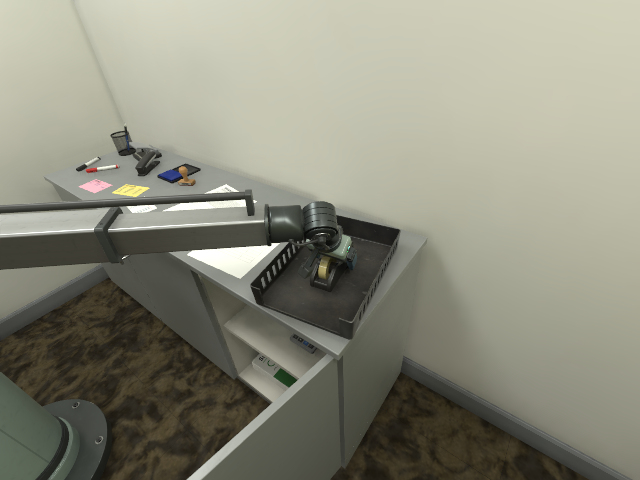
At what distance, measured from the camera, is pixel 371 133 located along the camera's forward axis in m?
0.90

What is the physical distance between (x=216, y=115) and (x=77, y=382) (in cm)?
131.8

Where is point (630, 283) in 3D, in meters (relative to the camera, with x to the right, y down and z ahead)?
(0.680, 0.095, 0.707)

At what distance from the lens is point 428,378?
4.258 feet

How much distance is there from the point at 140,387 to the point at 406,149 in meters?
1.44

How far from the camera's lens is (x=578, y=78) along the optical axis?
0.59 meters

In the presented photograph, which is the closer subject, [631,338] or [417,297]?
[631,338]

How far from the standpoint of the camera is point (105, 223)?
1.867 feet

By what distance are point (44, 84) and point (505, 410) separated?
7.687ft

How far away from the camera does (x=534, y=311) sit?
88.0cm

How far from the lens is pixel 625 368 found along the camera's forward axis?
2.660 ft

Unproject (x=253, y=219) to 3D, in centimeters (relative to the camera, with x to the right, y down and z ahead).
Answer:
(-12.2, -3.8, 59.4)

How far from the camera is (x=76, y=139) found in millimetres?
1632

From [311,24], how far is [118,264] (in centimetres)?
132.9

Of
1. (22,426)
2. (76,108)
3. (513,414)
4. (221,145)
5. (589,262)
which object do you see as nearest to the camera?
(589,262)

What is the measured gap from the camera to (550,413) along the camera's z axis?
3.383 ft

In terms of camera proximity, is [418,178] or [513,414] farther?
[513,414]

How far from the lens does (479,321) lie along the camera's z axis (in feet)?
3.32

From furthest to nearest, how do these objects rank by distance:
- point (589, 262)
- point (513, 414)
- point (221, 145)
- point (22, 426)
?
1. point (221, 145)
2. point (513, 414)
3. point (22, 426)
4. point (589, 262)

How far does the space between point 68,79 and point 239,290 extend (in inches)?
59.50

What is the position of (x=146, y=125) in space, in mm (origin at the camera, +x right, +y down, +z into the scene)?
(-884, -583, 1643)

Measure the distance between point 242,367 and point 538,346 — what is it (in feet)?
3.45

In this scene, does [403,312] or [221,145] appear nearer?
[403,312]
